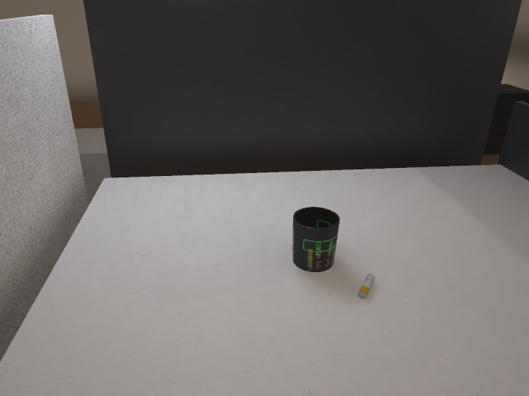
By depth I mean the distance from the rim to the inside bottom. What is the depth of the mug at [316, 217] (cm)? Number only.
8.4
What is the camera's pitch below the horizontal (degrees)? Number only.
26
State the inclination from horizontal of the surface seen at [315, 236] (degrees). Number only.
88
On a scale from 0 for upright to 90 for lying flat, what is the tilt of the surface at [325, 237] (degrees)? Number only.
2
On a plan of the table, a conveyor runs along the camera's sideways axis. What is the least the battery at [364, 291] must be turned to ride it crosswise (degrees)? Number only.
27
